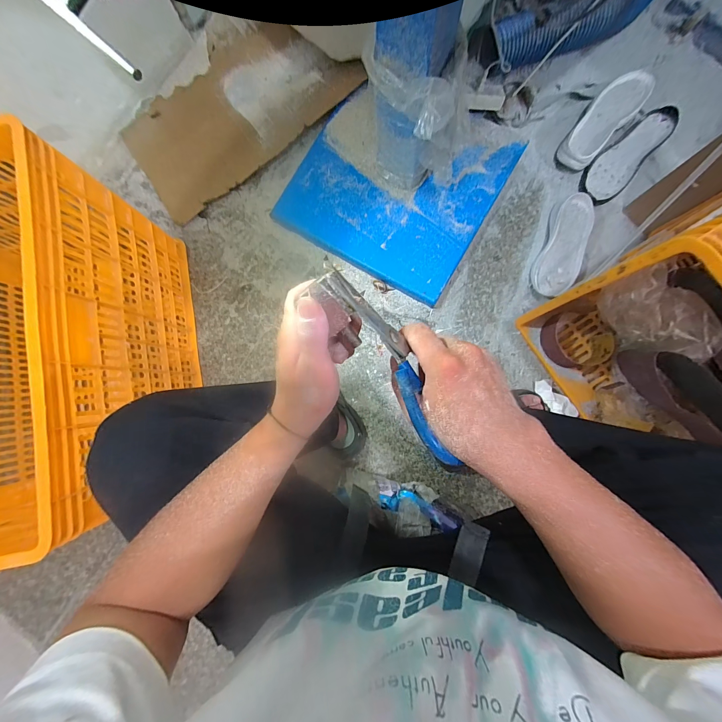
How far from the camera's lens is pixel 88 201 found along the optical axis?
0.584 metres

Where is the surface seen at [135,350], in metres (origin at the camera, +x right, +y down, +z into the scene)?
(-0.476, -0.022, 0.649)

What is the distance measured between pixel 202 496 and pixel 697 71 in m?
1.422

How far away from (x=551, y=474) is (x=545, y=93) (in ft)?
3.483

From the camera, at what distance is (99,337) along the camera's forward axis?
21.96 inches

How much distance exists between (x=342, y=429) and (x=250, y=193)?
704 mm

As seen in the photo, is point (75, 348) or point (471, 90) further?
point (471, 90)

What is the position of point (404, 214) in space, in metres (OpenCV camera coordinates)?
(0.111, -0.377, 0.792)

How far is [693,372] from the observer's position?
64.5cm

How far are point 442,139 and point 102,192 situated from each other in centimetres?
68.7

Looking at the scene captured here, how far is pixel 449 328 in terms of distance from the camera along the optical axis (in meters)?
0.807

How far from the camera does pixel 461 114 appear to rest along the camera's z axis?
56.4cm

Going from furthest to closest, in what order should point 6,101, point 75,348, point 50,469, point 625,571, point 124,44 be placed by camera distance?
point 124,44, point 6,101, point 75,348, point 50,469, point 625,571

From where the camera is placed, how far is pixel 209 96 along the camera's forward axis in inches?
35.23

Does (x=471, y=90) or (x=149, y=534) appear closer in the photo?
(x=149, y=534)

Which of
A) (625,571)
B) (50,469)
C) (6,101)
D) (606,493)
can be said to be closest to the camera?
(625,571)

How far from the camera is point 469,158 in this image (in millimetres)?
792

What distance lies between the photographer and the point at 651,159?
77.5 cm

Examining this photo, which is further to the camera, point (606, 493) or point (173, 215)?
point (173, 215)

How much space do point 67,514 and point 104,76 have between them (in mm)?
1056

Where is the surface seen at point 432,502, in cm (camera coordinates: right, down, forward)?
(13.9, 27.6, 60.0)

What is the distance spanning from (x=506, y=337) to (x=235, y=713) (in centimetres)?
81.0

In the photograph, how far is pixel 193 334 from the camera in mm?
848
